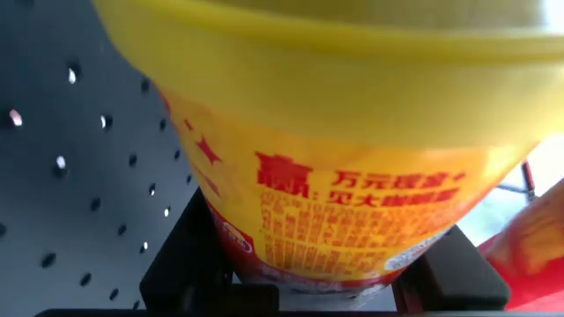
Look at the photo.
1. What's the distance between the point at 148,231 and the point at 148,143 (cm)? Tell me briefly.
The distance is about 5.4 centimetres.
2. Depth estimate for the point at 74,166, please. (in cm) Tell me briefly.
That's 11.3 centimetres.
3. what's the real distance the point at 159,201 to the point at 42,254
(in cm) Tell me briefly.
Around 6.6 centimetres, point to point.
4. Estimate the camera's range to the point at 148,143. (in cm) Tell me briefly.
It's 14.9 centimetres away.
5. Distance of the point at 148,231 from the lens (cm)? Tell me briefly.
It's 16.7 centimetres away.
